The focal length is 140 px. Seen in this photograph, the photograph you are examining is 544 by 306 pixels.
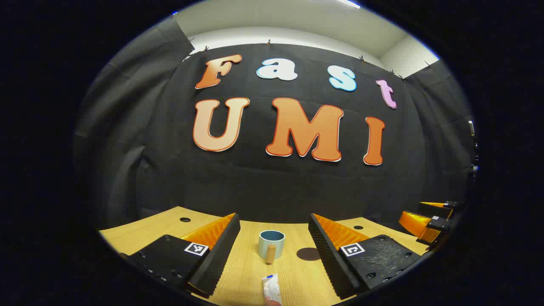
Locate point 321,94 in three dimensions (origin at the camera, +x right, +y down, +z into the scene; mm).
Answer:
(268, -376, 638)

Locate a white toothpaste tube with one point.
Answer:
(271, 288)

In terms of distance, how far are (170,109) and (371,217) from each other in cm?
149.0

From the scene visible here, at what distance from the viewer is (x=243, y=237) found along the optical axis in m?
0.439

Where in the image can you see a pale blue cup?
(271,240)

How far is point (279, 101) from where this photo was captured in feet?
2.066

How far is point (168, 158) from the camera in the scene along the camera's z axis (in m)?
0.615

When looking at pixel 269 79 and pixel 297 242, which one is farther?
pixel 269 79

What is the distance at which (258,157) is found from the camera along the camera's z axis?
2.074ft

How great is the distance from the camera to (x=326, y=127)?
2.060 feet

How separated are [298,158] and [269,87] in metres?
0.442

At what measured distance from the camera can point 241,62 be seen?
2.118ft

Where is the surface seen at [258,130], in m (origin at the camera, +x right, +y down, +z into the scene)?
(-0.066, -0.133, 0.628)

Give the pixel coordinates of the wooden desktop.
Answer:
[144, 231]

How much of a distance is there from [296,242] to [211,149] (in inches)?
23.82

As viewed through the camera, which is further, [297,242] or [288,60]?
[288,60]

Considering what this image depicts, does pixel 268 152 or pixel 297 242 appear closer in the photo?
pixel 297 242

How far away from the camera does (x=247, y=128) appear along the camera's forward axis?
62.8 centimetres

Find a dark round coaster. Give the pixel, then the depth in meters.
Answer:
[308, 253], 0.331 meters

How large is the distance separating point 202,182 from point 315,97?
774mm

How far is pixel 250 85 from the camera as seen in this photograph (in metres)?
0.635
